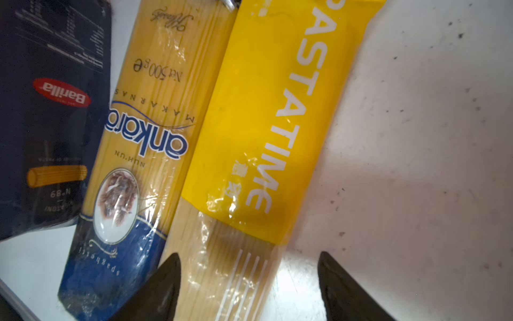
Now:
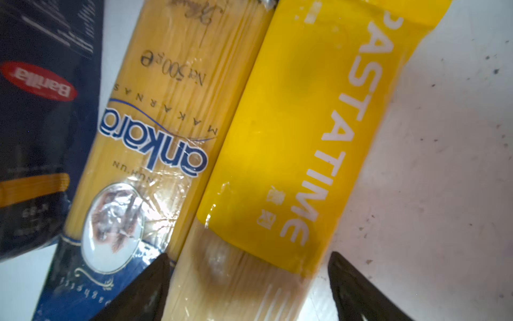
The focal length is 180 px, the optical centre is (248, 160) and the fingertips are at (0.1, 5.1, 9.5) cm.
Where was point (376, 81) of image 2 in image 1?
[322, 58]
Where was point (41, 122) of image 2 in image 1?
[62, 124]
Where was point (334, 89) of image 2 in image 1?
[285, 70]
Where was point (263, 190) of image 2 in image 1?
[228, 164]
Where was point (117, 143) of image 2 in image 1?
[118, 136]
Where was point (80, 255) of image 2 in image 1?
[93, 229]
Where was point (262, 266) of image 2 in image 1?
[233, 234]
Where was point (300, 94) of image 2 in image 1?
[256, 78]
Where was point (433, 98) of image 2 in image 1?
[396, 70]
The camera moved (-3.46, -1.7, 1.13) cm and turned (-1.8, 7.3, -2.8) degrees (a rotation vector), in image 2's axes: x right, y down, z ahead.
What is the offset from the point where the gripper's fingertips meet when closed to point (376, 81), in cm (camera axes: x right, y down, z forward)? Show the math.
Match in image 1: (322, 58)
Lens distortion: small
Without the rotation = (322, 58) rotated by (1.8, -7.3, 2.8) degrees = (302, 58)
Parallax in x = 302 − 376 = -74 px
Pixels from centre = 302 − 248 = 54 px
Depth = (focal length × move right − pixels from centre × move ahead) ÷ parallax = (180 × (-3.46) − 54 × 1.13) ÷ (-74) = (-622.8 − 61.02) ÷ (-74) = -683.82 ÷ (-74) = 9.2 cm
Right of the camera ≈ 6.6 cm
Down from the camera ≈ -3.8 cm
From the fingertips = (right, down, depth) − fingertips = (6.6, -3.8, 9.2) − (0.1, 5.1, 9.5) = (6.5, -8.9, -0.3) cm
Between the fingers? no
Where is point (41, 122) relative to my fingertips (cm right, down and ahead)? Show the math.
Match in image 1: (62, 124)
Lens distortion: small
Without the rotation = (62, 124) rotated by (1.8, -7.3, 2.8) degrees = (8, 100)
Parallax in x = 8 − 41 = -33 px
Pixels from centre = 8 − 248 = -240 px
Depth = (focal length × move right − pixels from centre × move ahead) ÷ parallax = (180 × (-3.46) − (-240) × 1.13) ÷ (-33) = (-622.8 − (-271.2)) ÷ (-33) = -351.6 ÷ (-33) = 10.7 cm
Right of the camera ≈ -12.4 cm
Down from the camera ≈ -2.1 cm
From the fingertips = (right, down, depth) − fingertips = (-12.4, -2.1, 10.7) − (0.1, 5.1, 9.5) = (-12.5, -7.2, 1.2) cm
Between the fingers? no
